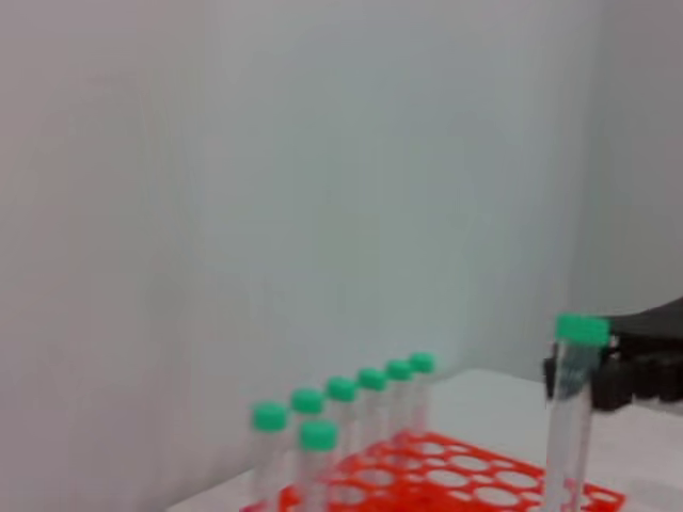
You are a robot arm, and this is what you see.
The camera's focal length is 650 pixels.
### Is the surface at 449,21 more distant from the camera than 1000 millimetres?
Nope

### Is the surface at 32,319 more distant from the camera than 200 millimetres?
Yep

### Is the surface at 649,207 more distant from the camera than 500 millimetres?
Yep

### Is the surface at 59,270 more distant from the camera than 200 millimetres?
Yep

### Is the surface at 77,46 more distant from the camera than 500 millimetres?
Nope

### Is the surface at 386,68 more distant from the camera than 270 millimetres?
Yep

